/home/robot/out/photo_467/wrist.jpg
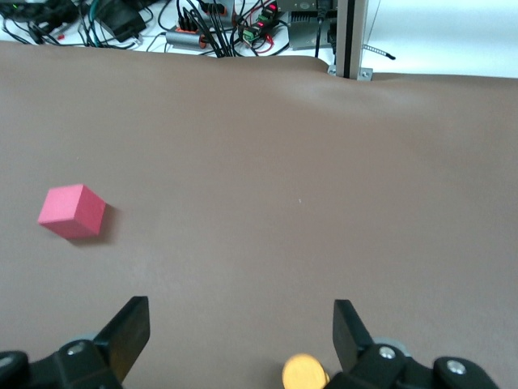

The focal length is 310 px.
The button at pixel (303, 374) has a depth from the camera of 28.2 centimeters.
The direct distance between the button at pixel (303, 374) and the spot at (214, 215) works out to 25.6 centimeters.
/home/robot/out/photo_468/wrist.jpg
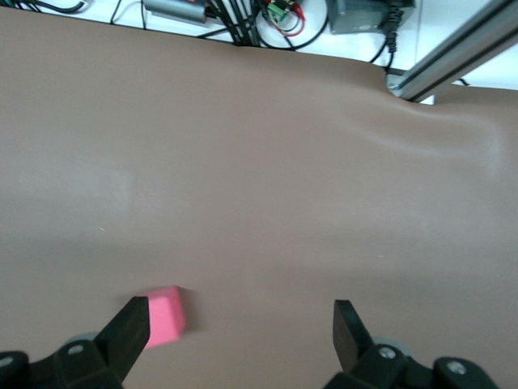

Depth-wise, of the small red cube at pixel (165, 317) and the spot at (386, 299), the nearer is the small red cube at pixel (165, 317).
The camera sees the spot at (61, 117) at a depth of 47.4 centimeters.
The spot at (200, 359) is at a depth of 47.1 centimeters.
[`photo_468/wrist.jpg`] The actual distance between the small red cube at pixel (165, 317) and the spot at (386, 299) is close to 33.4 centimeters.
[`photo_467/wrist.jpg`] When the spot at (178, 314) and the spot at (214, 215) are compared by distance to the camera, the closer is the spot at (178, 314).
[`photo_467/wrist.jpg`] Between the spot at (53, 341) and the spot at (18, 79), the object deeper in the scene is the spot at (18, 79).
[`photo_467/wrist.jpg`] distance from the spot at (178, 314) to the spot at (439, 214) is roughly 36.7 centimeters
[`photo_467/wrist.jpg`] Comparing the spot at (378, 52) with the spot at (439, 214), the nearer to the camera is the spot at (439, 214).
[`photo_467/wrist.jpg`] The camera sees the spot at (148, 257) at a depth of 45.5 centimeters.
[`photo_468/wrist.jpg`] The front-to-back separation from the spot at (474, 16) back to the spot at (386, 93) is 18.8 centimeters.
